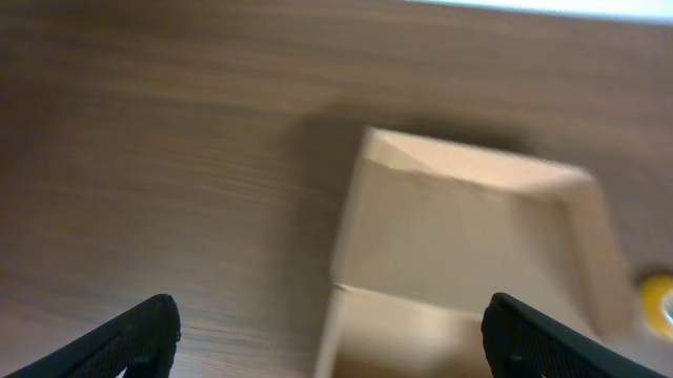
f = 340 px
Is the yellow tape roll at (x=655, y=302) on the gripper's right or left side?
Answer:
right
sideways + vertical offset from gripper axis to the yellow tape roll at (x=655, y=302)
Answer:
29.8 cm right and 16.2 cm down
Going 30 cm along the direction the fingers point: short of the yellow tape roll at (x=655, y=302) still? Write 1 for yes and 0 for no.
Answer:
0
